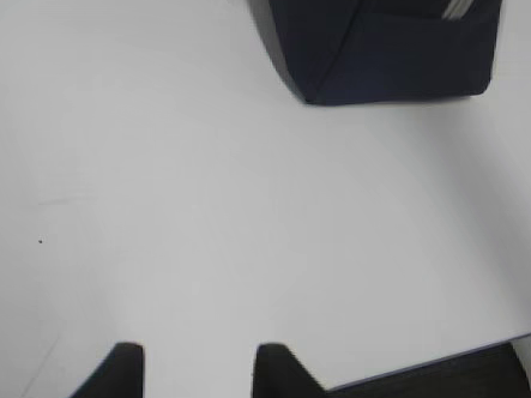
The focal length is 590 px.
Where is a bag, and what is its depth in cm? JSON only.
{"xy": [363, 37], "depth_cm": 37.7}
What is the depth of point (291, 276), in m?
0.370
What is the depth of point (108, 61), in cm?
44.0
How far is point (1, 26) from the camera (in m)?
0.450
